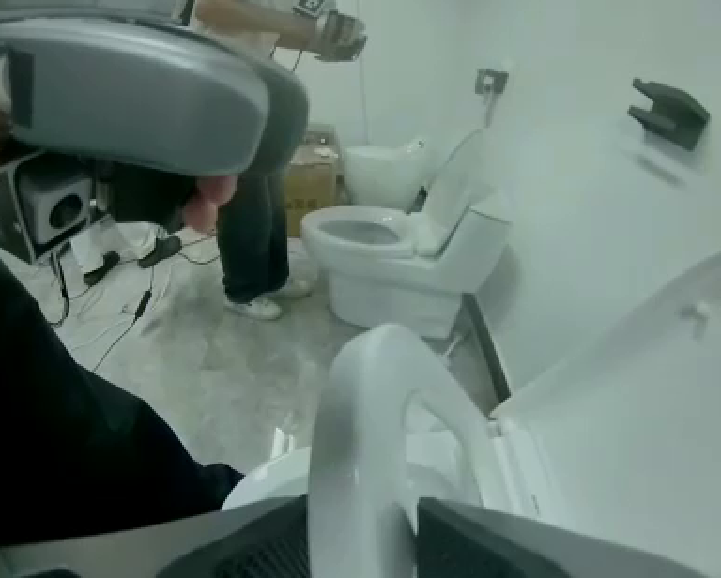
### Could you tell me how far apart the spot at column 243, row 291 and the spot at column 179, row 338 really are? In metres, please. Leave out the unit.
0.337

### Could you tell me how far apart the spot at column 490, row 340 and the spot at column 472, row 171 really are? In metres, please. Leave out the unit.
0.678

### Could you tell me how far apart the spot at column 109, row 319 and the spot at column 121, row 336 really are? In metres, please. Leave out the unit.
0.173

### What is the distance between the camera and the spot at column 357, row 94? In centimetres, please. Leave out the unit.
215.0

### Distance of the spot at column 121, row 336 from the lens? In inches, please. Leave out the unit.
41.0

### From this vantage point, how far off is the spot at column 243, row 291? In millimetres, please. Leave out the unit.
1135

